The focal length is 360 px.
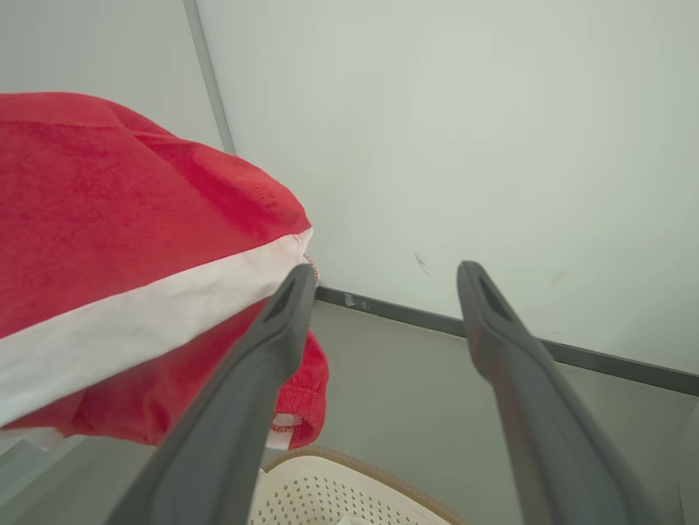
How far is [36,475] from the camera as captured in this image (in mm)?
652

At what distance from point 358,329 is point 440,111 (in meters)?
0.524

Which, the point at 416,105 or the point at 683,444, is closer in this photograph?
the point at 683,444

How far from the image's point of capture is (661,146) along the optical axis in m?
0.477

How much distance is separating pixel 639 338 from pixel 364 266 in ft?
1.850

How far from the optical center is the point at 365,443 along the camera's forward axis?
0.634 meters

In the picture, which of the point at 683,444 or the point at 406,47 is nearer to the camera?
the point at 683,444

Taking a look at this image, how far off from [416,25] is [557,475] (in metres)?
0.664

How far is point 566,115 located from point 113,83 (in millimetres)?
768

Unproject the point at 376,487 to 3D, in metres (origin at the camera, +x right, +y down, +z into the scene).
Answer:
(0.034, 0.280, 0.449)

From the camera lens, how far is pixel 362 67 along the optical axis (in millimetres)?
650

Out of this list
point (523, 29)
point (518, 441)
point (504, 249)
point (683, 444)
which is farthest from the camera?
point (504, 249)

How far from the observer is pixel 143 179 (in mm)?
166

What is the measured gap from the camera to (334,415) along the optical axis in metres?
0.692

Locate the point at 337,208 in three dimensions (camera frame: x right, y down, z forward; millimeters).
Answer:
(-27, -122, 837)

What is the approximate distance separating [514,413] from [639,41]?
23.30 inches

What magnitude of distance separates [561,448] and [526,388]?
1.3 cm

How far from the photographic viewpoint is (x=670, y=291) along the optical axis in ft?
1.831

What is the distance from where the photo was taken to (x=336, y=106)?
0.714 meters

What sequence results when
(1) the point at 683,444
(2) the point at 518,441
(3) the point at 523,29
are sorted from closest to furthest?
(2) the point at 518,441
(1) the point at 683,444
(3) the point at 523,29

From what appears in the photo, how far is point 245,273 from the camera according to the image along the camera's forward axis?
0.179 metres

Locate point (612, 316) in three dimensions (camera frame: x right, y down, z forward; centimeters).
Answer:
(47.3, 9.7, 62.8)

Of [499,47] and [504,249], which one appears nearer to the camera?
[499,47]
